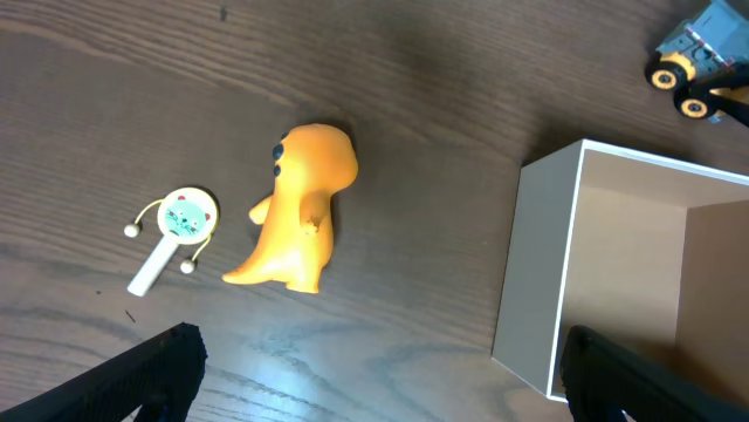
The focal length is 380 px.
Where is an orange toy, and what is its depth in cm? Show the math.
Location: (316, 170)
Edge pixels: (272, 279), (328, 125)
Size in the image = sqrt((328 - 272)**2 + (279 - 125)**2) = 164 px
True size ~ 13.0 cm
Distance from the camera = focal length * true size / size in the image = 380 * 13.0 / 164 = 30.1 cm
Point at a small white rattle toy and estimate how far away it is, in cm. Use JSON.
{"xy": [189, 209], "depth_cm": 33.6}
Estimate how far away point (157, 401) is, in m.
0.08
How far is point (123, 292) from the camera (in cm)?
33.1
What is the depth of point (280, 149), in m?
0.30
